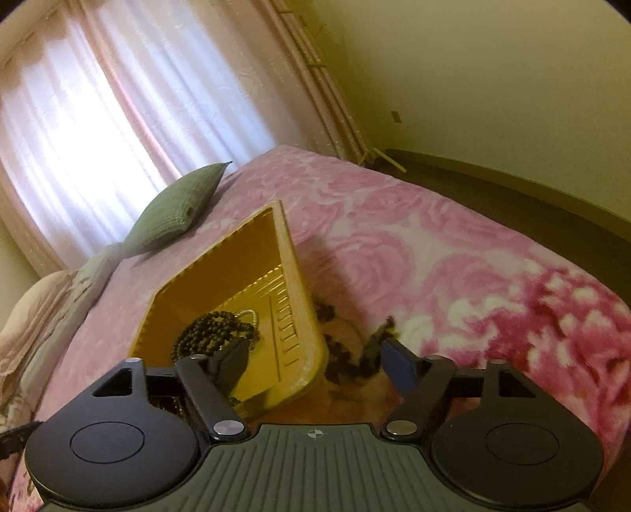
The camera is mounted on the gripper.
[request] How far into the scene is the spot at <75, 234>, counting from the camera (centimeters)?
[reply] ~159.5 cm
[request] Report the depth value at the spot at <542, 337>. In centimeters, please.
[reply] ~13.0 cm
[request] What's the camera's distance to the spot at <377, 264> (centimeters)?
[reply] ~25.6 cm
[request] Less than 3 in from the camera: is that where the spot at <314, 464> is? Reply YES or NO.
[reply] YES
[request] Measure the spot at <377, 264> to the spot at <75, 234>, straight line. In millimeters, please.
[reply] ~2251 mm
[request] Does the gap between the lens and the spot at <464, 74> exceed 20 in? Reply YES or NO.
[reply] YES
